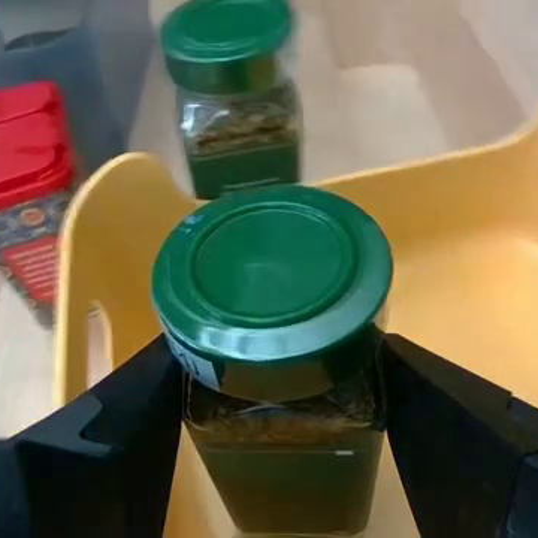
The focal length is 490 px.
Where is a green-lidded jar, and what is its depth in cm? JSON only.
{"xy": [224, 36], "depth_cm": 15.0}
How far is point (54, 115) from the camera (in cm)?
18.6
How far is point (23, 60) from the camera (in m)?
0.22
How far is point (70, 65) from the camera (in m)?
0.23
